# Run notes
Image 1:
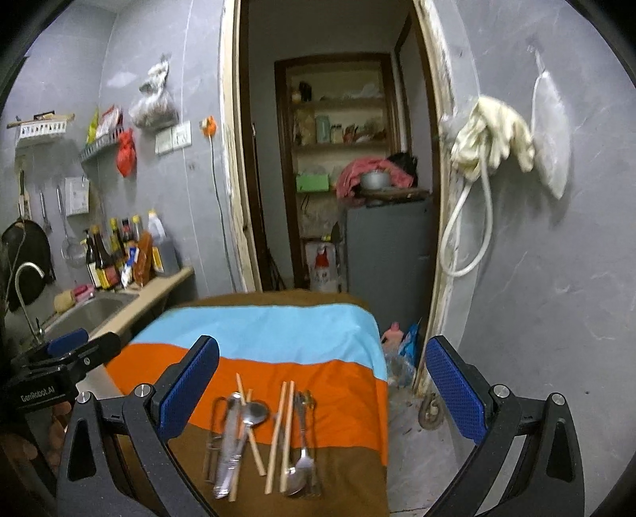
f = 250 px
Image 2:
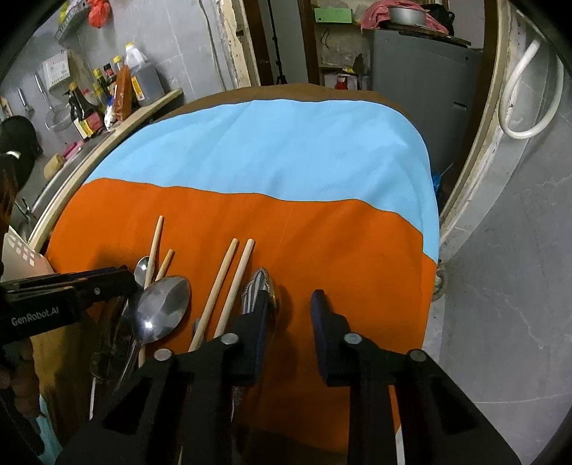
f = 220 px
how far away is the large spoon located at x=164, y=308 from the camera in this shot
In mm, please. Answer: 123 millimetres.
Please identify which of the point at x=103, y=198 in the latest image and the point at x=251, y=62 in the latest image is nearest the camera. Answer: The point at x=103, y=198 in the latest image.
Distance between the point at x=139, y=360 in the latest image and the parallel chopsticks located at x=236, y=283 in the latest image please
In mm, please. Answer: 90 millimetres.
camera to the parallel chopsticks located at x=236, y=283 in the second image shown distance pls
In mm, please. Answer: 133 millimetres.
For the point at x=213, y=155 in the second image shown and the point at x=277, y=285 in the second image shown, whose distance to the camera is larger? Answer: The point at x=213, y=155 in the second image shown.
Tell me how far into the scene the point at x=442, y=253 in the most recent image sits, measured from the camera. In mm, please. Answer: 800 millimetres.
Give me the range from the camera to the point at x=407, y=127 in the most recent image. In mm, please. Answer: 191 millimetres.
